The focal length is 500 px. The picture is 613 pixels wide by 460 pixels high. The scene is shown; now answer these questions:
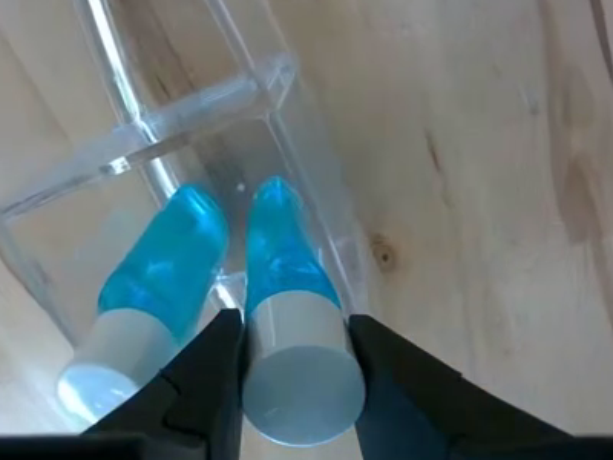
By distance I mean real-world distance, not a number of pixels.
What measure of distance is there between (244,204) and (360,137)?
45 mm

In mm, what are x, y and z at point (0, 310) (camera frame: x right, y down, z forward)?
(-133, 35, 200)

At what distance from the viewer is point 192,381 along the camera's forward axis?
0.234 feet

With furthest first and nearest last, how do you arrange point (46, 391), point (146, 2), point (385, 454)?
point (46, 391) → point (146, 2) → point (385, 454)

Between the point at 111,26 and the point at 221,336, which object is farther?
the point at 111,26

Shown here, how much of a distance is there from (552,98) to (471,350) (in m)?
0.09

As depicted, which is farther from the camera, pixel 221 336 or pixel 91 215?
pixel 91 215

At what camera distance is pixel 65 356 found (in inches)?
8.21

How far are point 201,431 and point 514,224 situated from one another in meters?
0.14

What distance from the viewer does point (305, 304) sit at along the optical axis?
92mm

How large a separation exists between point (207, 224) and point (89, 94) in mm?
60

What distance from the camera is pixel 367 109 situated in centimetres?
15.9

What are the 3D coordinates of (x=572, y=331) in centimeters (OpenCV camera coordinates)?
(9.4, 3.7, 18.8)

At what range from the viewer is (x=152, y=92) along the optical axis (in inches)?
6.27

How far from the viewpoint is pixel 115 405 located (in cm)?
9.1

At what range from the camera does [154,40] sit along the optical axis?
0.501 ft

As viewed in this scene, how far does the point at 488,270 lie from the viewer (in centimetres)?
18.0

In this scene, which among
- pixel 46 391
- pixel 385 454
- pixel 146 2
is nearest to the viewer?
pixel 385 454

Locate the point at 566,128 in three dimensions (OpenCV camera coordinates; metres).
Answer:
(0.077, -0.030, 0.158)

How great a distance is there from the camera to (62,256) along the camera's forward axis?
0.615 ft

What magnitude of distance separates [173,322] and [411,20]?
0.11m

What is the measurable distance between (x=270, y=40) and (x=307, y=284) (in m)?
0.09

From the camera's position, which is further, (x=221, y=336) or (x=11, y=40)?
(x=11, y=40)
